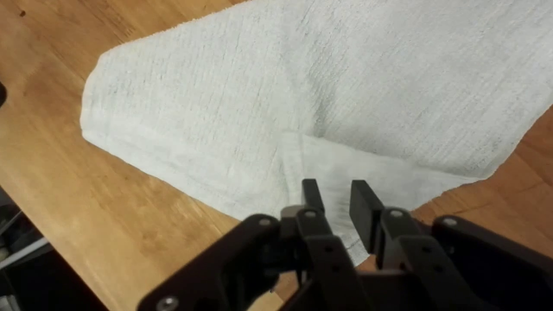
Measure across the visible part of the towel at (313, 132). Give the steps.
Actual size: about 38.1 cm
Edge pixels: (82, 132), (525, 132)
Apparent size = 525 - 82 = 443 px
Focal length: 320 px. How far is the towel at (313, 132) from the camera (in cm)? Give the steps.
Depth = focal length * actual size / apparent size = 320 * 38.1 / 443 = 27.5 cm
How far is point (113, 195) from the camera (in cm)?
30.7
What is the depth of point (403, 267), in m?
0.10
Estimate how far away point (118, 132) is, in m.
0.30
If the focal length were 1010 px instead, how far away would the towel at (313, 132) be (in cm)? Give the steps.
Depth = focal length * actual size / apparent size = 1010 * 38.1 / 443 = 86.9 cm
